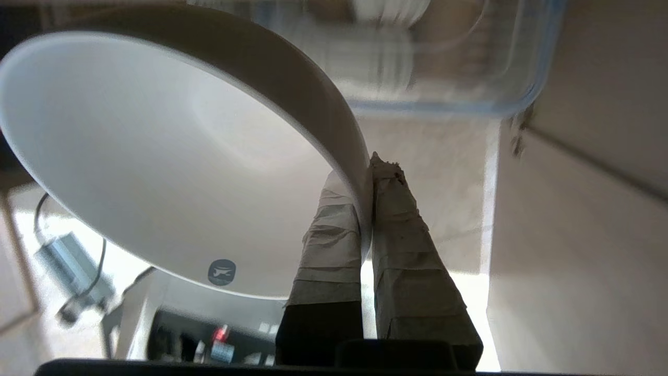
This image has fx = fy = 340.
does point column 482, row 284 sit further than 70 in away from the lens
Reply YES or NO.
NO
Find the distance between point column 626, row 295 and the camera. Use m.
Around 0.224 m
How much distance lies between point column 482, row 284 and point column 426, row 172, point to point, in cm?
Around 26.7 cm
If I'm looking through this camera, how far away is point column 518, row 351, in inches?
Around 18.5 in
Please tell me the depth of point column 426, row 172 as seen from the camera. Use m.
Around 0.684 m
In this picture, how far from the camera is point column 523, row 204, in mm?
Around 455 mm
